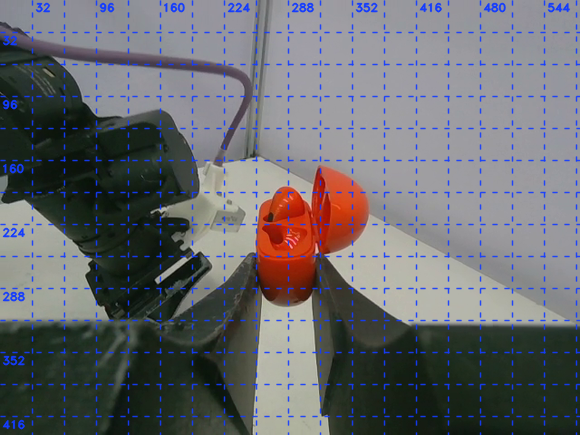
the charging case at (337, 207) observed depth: 112 mm
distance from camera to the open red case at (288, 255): 113 mm
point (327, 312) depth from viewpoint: 91 mm
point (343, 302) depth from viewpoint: 92 mm
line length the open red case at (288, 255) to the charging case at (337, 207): 22 mm
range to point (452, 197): 639 mm
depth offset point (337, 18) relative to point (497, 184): 138 mm
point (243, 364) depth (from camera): 87 mm
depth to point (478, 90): 567 mm
